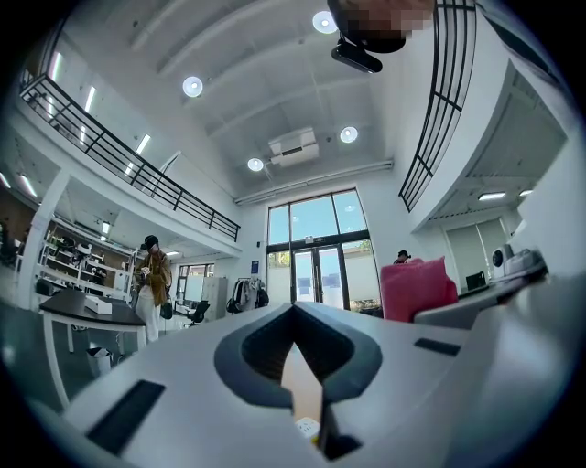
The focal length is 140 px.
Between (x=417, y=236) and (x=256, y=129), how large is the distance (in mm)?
5852

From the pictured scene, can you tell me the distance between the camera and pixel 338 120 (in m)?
3.41

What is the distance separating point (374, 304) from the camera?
3.33m

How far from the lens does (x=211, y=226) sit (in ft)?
12.71

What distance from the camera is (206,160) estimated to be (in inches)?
146.20

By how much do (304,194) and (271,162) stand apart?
64.66 inches

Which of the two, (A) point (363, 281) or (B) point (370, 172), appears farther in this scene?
(B) point (370, 172)

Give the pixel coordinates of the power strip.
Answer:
[307,427]

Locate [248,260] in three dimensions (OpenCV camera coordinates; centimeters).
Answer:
(-155.6, 93.4, 461.9)

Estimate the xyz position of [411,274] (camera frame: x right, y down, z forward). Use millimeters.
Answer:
(119, 41, 113)

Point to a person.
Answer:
(151, 284)

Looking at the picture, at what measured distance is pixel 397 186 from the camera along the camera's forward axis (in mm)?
4039

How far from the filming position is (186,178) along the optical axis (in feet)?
10.43

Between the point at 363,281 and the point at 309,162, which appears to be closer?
the point at 363,281

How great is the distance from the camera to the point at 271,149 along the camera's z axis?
4.02m

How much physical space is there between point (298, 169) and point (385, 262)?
4.29 metres

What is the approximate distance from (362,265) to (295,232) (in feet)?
8.09

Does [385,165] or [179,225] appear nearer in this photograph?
[179,225]

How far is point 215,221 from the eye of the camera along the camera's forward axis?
13.333ft
